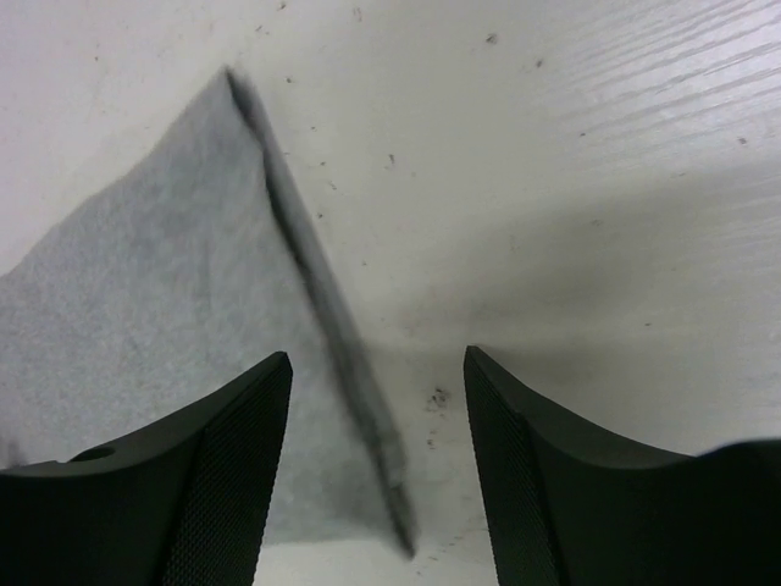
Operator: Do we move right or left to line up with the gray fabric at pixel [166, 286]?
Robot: left
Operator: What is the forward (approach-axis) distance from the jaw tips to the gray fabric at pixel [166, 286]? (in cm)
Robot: 7 centimetres
